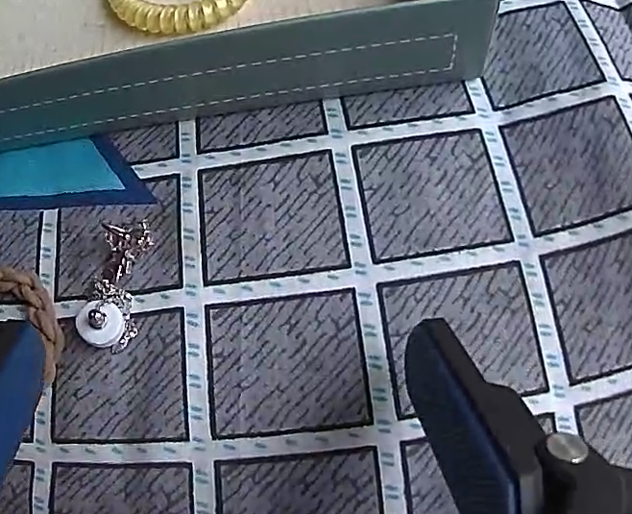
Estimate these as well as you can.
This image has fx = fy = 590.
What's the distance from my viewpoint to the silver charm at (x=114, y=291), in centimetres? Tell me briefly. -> Relative to the camera, the silver charm at (x=114, y=291) sits at a depth of 14.8 cm.
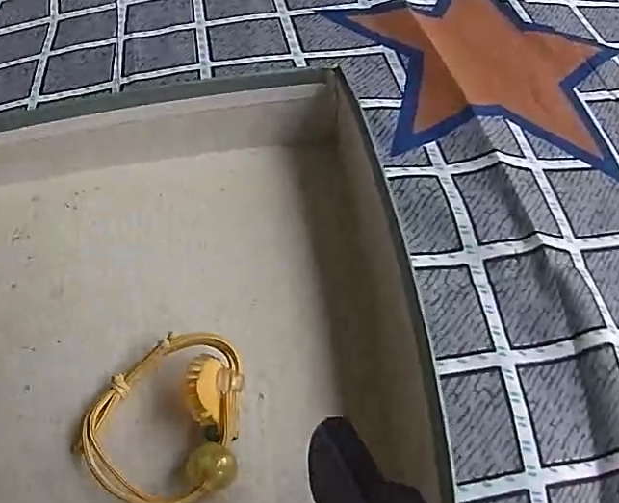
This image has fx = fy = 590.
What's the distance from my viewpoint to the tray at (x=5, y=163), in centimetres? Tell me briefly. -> Relative to the camera, the tray at (x=5, y=163) sits at a depth of 21.5 cm.
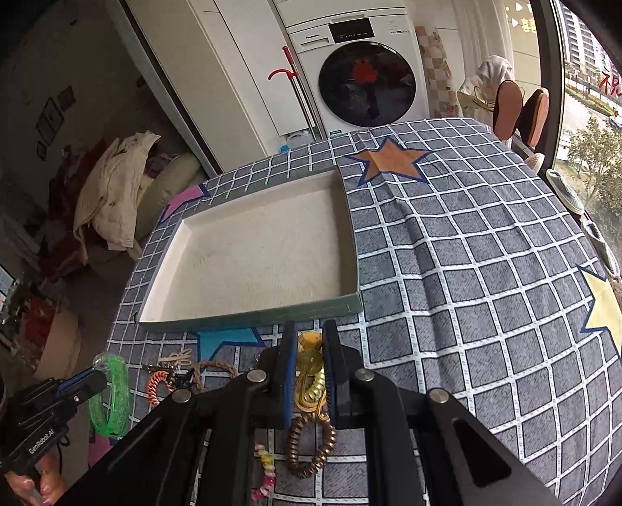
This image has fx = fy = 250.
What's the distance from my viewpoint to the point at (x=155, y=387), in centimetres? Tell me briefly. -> Relative to the camera, the point at (x=155, y=387) sits at a depth of 22.2 cm.
